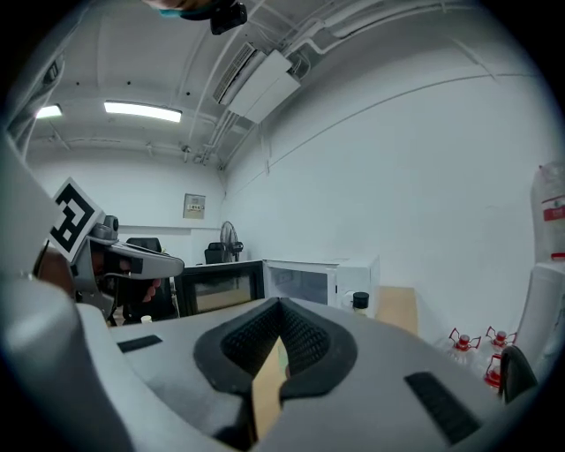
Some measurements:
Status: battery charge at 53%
What's nearer the camera in this picture, the spot at pixel (252, 111) or the spot at pixel (216, 163)?
spot at pixel (252, 111)
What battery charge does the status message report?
53%
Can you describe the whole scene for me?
This is a wide-angle view of a white-walled room with pipes, an air conditioning unit and bright lights overhead. A gripper with dark textured fingers fills the bottom of the view, and beyond it is a microwave with its door open. Another hand-held device with a black and white square marker is on the left, and large clear bottles are on the right.
quick check: the microwave located at (305, 282) or the spot at pixel (377, 259) closer to cam?
spot at pixel (377, 259)
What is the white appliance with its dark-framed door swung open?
It is a microwave.
Depth reading at the spot at pixel (261, 107) (cm)?
136
Report the point-to-point distance between the microwave located at (305, 282) and the spot at pixel (254, 158). [cm]
203
